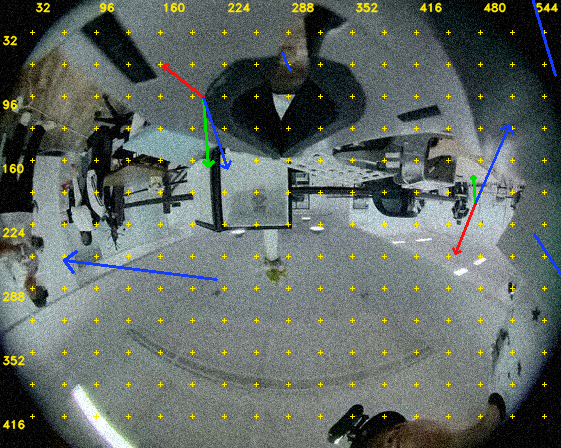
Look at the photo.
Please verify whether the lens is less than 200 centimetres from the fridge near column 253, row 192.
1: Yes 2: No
1: Yes
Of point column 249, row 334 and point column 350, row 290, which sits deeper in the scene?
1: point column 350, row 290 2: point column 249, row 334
1: point column 350, row 290
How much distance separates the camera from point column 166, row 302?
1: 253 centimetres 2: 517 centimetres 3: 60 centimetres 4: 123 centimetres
1: 253 centimetres
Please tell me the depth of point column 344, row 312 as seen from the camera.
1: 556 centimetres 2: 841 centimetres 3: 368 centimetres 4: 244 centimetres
4: 244 centimetres
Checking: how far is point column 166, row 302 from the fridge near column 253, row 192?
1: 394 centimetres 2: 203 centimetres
1: 394 centimetres
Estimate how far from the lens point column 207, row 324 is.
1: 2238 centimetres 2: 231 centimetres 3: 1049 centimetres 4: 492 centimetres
2: 231 centimetres
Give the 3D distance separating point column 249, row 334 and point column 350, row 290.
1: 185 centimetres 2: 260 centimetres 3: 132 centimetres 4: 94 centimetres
2: 260 centimetres
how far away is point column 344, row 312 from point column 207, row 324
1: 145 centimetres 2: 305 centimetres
2: 305 centimetres
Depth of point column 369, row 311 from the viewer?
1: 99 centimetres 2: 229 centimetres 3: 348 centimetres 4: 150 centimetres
2: 229 centimetres
